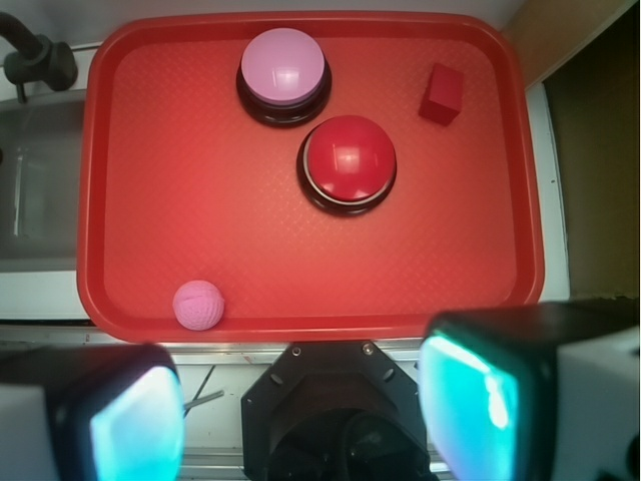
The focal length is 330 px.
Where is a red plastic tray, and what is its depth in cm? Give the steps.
Position in the image: (180, 180)
Edge pixels: (81, 178), (534, 175)
Span in pixels = sqrt((534 - 81)^2 + (178 - 175)^2) = 453 px
True span ≈ 42.1 cm
Depth = focal length * true span / span in pixels = 330 * 42.1 / 453 = 30.7 cm
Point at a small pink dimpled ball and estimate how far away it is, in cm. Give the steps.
Position in the image: (198, 304)
Edge pixels: (172, 306), (223, 306)
Span in pixels = 223 - 172 = 51 px
True span ≈ 4.1 cm
Depth = focal length * true span / span in pixels = 330 * 4.1 / 51 = 26.5 cm
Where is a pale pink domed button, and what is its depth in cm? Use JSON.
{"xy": [283, 65], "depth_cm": 28.6}
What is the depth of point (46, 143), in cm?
31.1
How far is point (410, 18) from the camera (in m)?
0.311
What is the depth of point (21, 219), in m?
0.305
